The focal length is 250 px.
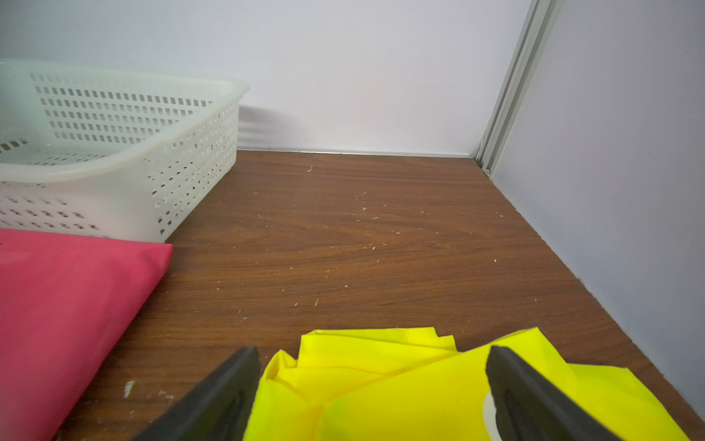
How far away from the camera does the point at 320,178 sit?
0.378 metres

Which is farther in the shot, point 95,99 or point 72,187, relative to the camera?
point 95,99

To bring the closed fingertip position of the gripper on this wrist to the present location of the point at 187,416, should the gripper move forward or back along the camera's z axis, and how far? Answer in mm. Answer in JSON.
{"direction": "back", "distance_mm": 35}

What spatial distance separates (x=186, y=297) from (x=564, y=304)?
0.345 meters

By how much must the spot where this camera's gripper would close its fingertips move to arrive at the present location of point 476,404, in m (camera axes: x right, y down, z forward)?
(0.068, 0.054, 0.057)

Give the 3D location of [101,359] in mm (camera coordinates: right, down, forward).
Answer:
(-167, 83, 160)

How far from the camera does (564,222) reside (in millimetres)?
351

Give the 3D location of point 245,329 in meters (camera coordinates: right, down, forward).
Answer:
(-0.089, 0.080, 0.195)

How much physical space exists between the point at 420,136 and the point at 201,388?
1.584 ft

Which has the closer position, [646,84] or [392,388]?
[392,388]

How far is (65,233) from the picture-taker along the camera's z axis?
19.6cm

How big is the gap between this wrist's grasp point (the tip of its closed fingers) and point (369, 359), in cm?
8.5

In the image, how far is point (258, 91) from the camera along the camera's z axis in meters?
0.409

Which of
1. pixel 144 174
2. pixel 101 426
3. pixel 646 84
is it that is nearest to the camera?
pixel 101 426

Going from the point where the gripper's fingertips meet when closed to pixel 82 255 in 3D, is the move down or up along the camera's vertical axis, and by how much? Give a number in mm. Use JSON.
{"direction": "up", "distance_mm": 27}

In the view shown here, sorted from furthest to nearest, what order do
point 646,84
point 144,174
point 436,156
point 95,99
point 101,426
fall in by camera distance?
point 436,156
point 95,99
point 646,84
point 144,174
point 101,426

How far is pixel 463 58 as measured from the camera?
0.411 meters

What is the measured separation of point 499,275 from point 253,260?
25.3 cm

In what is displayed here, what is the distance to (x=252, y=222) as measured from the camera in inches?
11.45

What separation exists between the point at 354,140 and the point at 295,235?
0.257 m

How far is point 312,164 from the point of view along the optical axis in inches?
16.03

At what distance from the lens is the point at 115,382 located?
0.538 ft

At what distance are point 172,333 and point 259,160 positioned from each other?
0.902 ft

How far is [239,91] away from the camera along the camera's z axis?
321 mm

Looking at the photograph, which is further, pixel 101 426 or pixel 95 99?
pixel 95 99

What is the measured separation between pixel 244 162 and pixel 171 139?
7.27 inches

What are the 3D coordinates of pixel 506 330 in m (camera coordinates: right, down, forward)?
(0.126, 0.086, 0.210)
